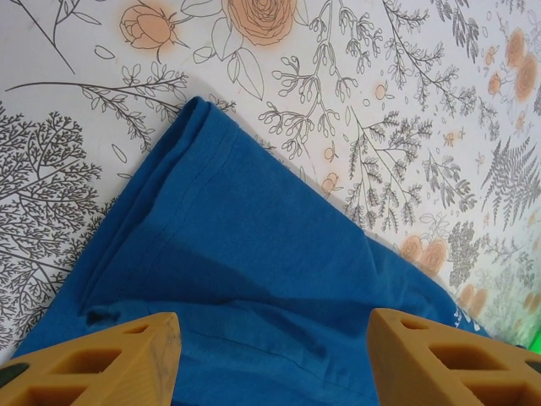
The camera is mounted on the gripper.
**Does the inside-out t-shirt near <254, 271> sit beyond the 8 cm mark from the camera? Answer yes or no.**
yes

**Does the point at <103, 112> sit beyond the 7 cm mark from the camera? Answer yes or no.**
yes

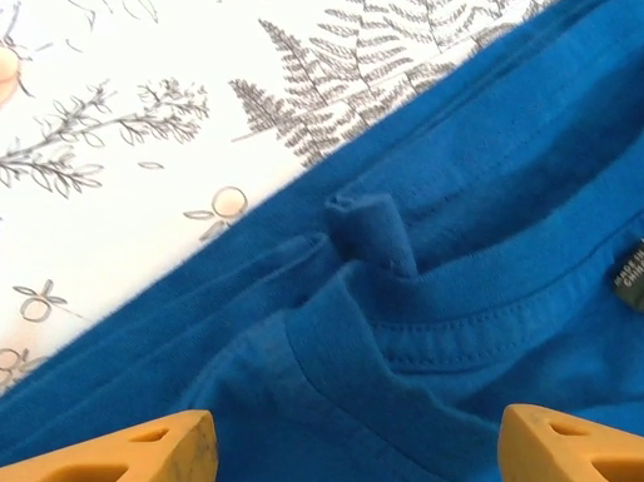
**Does the point at <316, 20> sit beyond the 6 cm mark from the camera? Answer yes or no.**
yes

**Does the collar near <479, 313> sit beyond the 5.1 cm mark from the camera? Answer yes or no.**
yes

